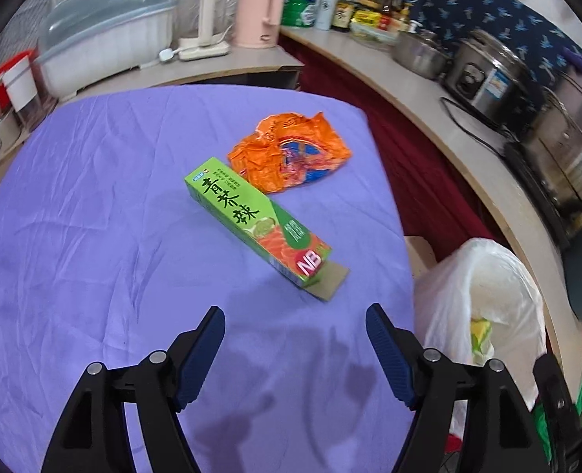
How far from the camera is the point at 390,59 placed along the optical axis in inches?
22.05

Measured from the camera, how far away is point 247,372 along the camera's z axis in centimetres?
16.2

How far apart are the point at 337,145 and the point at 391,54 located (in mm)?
666

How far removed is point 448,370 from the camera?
5.8cm

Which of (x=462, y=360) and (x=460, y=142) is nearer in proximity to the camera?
(x=462, y=360)

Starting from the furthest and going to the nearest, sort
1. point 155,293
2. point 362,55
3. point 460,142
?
point 362,55 > point 460,142 > point 155,293

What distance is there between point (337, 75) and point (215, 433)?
730 mm

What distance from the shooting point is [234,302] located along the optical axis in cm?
18.8

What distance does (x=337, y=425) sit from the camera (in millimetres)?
150

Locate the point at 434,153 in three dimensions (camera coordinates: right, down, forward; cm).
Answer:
(27.2, -16.0, 38.0)

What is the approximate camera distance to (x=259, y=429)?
0.459ft

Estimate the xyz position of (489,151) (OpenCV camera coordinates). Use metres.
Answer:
(0.434, -0.191, 0.373)

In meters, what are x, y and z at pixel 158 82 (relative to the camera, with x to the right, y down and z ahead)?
(-0.298, -0.348, 0.401)

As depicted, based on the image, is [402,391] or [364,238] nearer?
[402,391]

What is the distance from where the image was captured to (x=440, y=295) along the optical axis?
0.207 m

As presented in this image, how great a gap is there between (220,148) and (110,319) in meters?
0.221

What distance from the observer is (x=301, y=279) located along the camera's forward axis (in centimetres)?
18.1

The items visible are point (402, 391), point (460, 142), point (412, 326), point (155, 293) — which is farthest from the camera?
point (460, 142)

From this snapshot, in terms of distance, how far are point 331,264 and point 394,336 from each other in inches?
5.31

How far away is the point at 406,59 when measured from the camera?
519 millimetres

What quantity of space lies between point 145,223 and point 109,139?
0.584ft

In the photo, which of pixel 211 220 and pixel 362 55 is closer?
pixel 211 220

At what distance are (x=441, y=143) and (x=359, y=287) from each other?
0.304m
